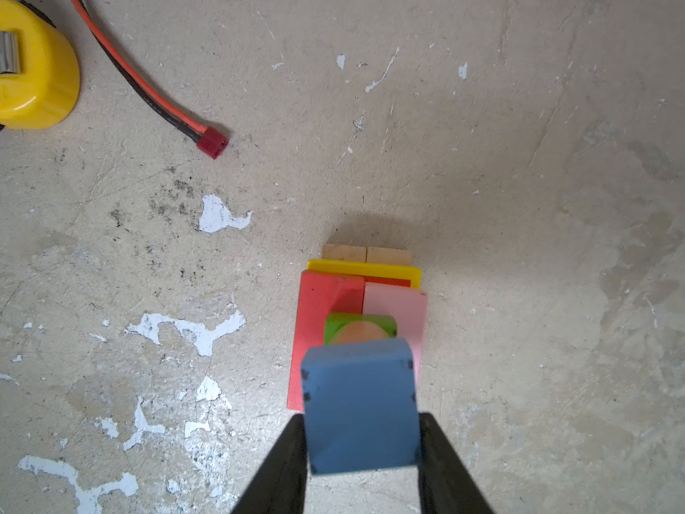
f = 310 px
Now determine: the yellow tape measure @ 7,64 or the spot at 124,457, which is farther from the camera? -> spot at 124,457
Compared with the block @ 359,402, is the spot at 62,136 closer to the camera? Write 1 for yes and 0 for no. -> 0
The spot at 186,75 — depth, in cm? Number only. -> 18.5
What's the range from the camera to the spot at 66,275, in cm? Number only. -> 19.3
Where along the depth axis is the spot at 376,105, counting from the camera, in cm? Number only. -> 18.1
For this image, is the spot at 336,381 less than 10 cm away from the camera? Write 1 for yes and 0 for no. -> 1
